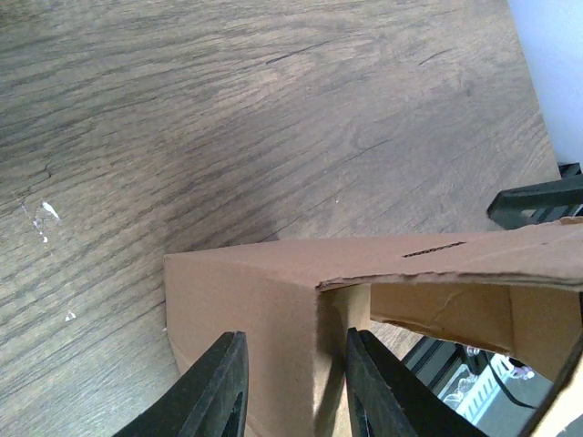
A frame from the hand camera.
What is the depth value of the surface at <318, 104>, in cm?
Around 31.3 centimetres.
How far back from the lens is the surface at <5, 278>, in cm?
Around 19.4 centimetres.
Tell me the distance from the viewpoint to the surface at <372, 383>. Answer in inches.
Around 2.7 inches.
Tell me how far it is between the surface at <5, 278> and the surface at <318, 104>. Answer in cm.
Around 25.4 centimetres.
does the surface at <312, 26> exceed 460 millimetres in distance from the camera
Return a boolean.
False
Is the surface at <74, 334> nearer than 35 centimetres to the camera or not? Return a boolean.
True
